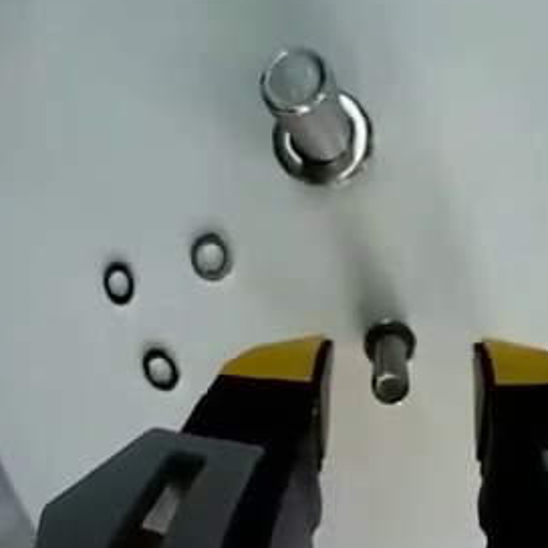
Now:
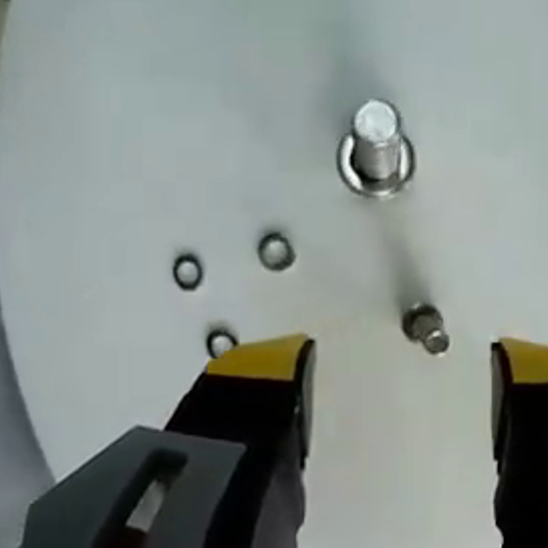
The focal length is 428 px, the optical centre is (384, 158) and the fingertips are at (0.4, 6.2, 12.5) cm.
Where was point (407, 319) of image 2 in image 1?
[371, 337]
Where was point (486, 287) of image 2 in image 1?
[466, 282]
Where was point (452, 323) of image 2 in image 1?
[425, 335]
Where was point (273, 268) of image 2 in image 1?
[208, 276]
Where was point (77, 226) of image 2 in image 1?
[19, 235]
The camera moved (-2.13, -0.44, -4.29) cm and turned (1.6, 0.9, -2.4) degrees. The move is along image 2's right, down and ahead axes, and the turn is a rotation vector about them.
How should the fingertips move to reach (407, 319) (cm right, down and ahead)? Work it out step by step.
Same point in image 1: (371, 337)
Lens distortion: significant, but it mostly cancels in the depth
Corrected for the turn = (371, 337) rotated by (-1.6, -0.9, 2.4) degrees = (356, 350)
Parallax in x = 356 - 407 = -51 px
Pixels from centre = 356 - 384 = -28 px
Depth = (focal length * move right - pixels from centre * move ahead) / parallax = (428 * (-2.13) - (-28) * (-4.29)) / (-51) = (-911.64 - 120.12) / (-51) = -1031.76 / (-51) = 20.2 cm
Right of the camera ≈ 1.2 cm
Down from the camera ≈ 8.0 cm
Offset = (right, down, depth) - fingertips = (1.2, 8.0, 20.2) - (0.4, 6.2, 12.5) = (0.8, 1.8, 7.7) cm
Between the fingers? no
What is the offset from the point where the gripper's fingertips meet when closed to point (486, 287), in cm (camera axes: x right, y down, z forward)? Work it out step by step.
Same point in image 1: (466, 282)
Lens distortion: too large to triangulate
Depth by eye ≈ 19.8 cm
Right of the camera ≈ 5.0 cm
Down from the camera ≈ 6.3 cm
Offset = (right, down, depth) - fingertips = (5.0, 6.3, 19.8) - (0.4, 6.2, 12.5) = (4.6, 0.1, 7.3) cm
Between the fingers? no
